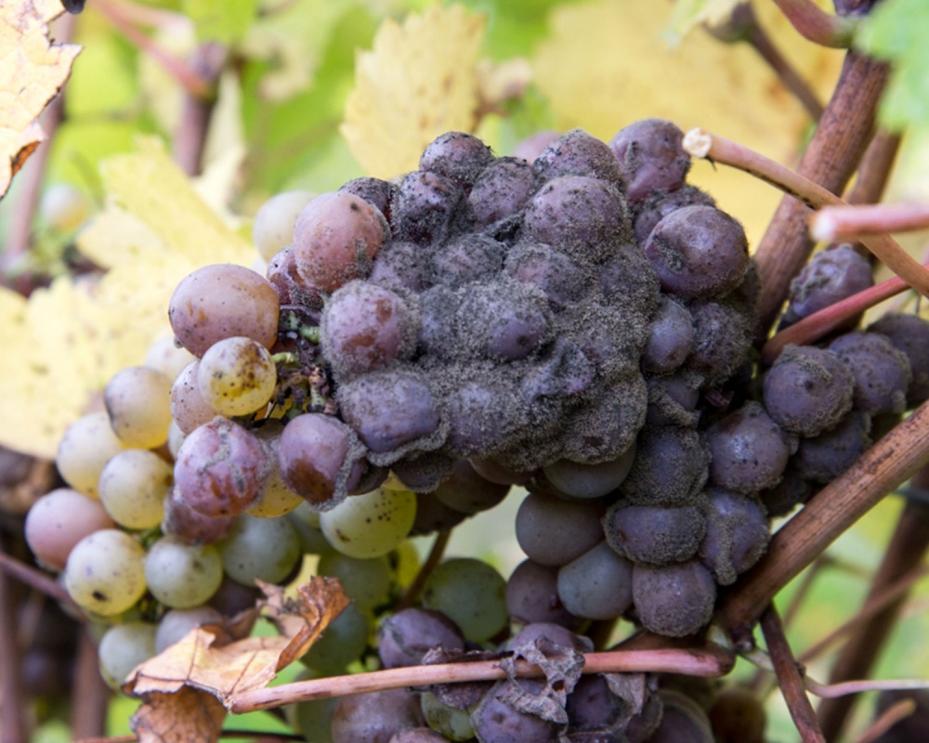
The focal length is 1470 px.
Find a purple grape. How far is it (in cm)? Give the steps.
Location: (579, 217)
Endpoints: (526, 207), (630, 228)
Size in pixels = √((630 − 526)² + (228 − 207)²) = 106 px
Real size ≈ 1.4 cm
Distance from the camera = focal length × real size / size in pixels = 1470 × 1.4 / 106 = 19.4 cm
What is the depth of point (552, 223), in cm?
19.4
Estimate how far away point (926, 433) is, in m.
0.205
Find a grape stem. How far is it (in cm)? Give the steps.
Location: (485, 671)
Endpoints: (228, 705), (730, 657)
Size in pixels = √((730 − 228)² + (705 − 657)²) = 504 px
Real size ≈ 7.2 cm
Distance from the camera = focal length × real size / size in pixels = 1470 × 7.2 / 504 = 21.0 cm
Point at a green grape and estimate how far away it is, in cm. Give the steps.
Location: (370, 522)
Endpoints: (326, 536), (415, 508)
Size in pixels = √((415 − 326)² + (536 − 508)²) = 93 px
Real size ≈ 1.5 cm
Distance from the camera = focal length × real size / size in pixels = 1470 × 1.5 / 93 = 23.7 cm
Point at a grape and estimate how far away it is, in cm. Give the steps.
Location: (223, 307)
Endpoints: (168, 311), (279, 303)
Size in pixels = √((279 − 168)² + (311 − 303)²) = 111 px
Real size ≈ 1.4 cm
Distance from the camera = focal length × real size / size in pixels = 1470 × 1.4 / 111 = 18.5 cm
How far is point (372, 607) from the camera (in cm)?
25.2
